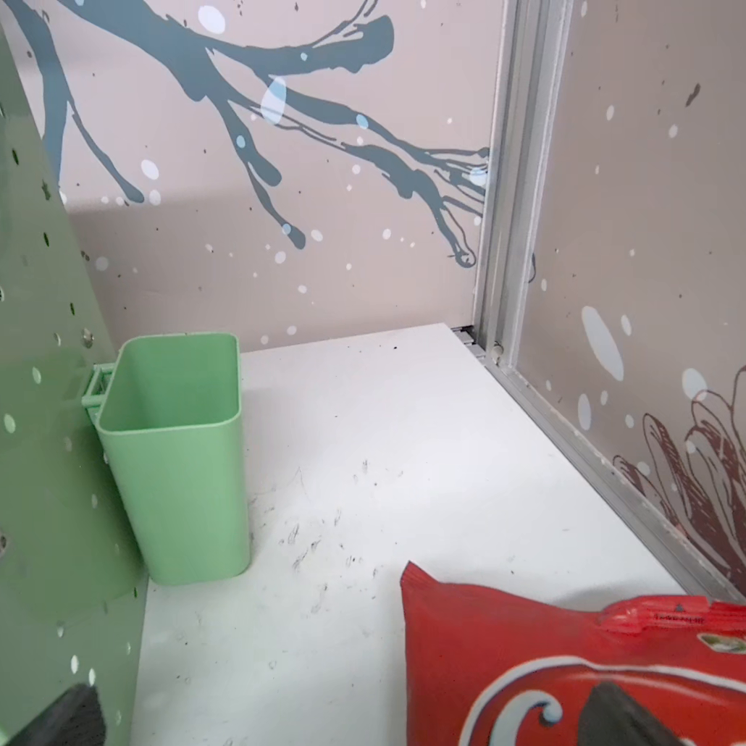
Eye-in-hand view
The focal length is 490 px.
From the camera's view, which side of the small green plastic cup at x=177, y=458, left or right, is farther from the gripper?

Left.

If a detector's box slid from the small green plastic cup at x=177, y=458 onto the red crisp packet at x=703, y=714 by mistake, did it slide left or right?

Right.

If the image were mirrored left to right before planning, on which side, right or left, would the red crisp packet at x=703, y=714 appear?

Left.

Which of the red crisp packet at x=703, y=714 or the small green plastic cup at x=177, y=458 would a ball rolled straight from the camera at constant speed hit first, if aimed at each in turn?

The red crisp packet.

